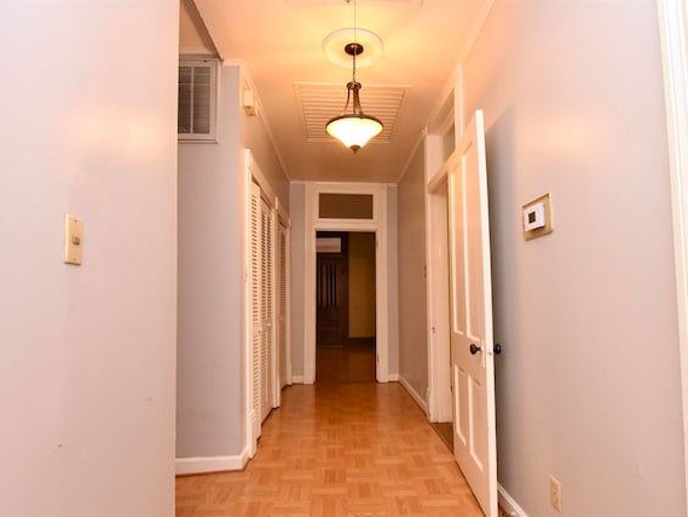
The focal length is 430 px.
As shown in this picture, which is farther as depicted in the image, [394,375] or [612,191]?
[394,375]

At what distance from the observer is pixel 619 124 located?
1.22m

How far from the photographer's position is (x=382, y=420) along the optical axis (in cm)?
374

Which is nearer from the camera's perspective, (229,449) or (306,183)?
(229,449)

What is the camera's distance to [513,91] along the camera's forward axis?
199 cm

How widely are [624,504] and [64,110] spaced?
183cm

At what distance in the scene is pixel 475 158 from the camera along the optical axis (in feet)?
7.00

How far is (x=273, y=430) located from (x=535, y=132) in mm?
2930

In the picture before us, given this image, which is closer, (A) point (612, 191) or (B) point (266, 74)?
(A) point (612, 191)

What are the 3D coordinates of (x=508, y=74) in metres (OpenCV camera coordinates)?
(0.79, -0.88, 2.03)

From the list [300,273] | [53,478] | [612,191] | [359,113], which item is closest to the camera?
[53,478]

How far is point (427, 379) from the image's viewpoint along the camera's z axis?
12.6 feet

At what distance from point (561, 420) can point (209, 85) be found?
106 inches

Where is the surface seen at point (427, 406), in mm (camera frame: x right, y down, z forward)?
(743, 1314, 3782)

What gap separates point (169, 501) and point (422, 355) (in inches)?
113

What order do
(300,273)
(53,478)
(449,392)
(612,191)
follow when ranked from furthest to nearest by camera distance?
(300,273) > (449,392) > (612,191) > (53,478)

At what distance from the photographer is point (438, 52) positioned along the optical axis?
2.68 m

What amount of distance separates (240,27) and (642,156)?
2172mm

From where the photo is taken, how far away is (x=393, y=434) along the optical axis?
3.37 m

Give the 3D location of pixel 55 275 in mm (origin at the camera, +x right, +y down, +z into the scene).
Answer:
(-652, 38, 972)

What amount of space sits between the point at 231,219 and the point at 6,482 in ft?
6.71

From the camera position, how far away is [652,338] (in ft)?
3.62

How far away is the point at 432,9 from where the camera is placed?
225 centimetres
